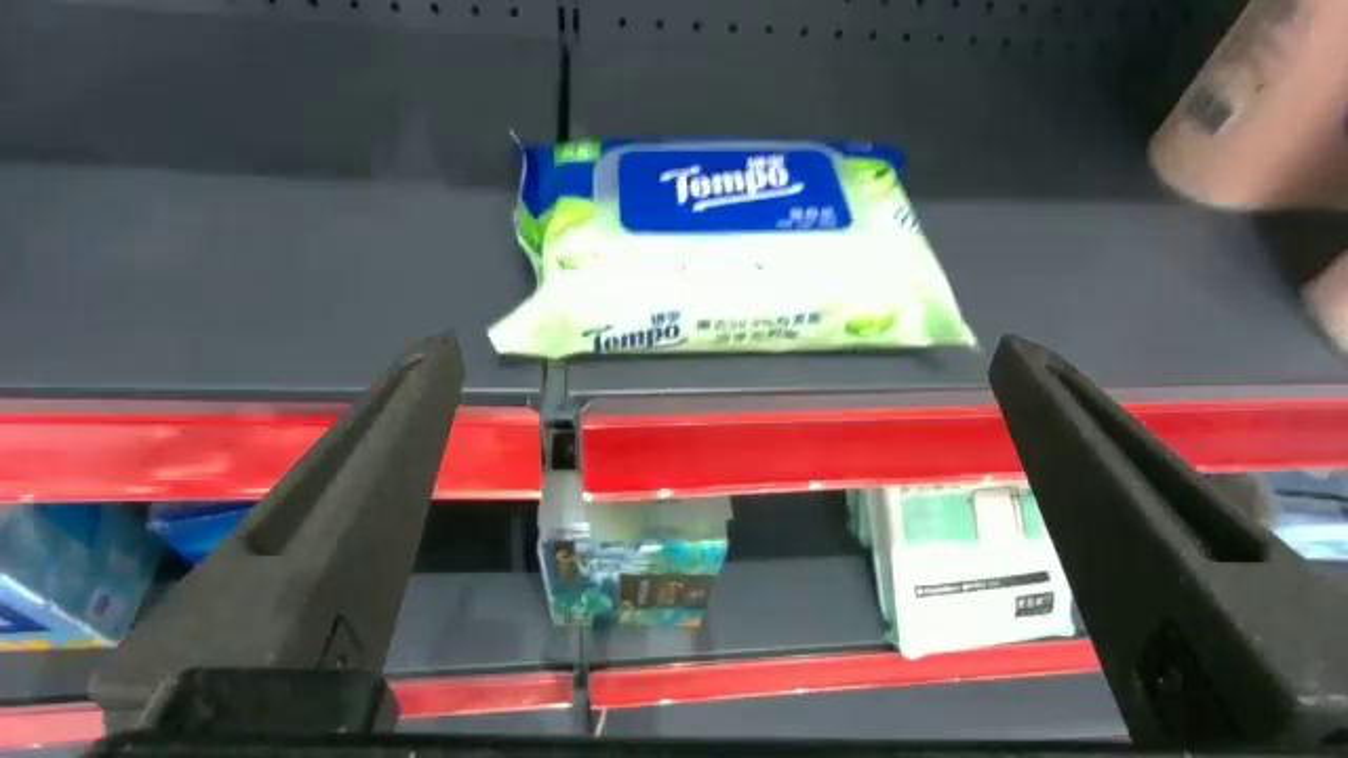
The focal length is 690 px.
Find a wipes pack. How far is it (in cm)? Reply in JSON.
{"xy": [719, 245], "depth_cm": 27.7}
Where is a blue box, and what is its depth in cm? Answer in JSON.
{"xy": [81, 550], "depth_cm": 54.3}
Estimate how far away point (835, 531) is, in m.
0.708
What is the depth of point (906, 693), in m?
0.667
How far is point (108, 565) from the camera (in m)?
0.572
